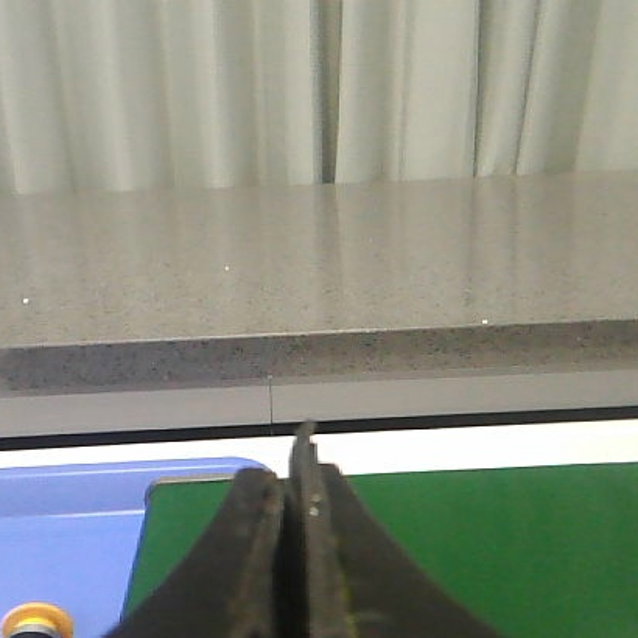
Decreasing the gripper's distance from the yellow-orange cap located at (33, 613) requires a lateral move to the left.
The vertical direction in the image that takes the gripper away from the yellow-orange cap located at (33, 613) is up.
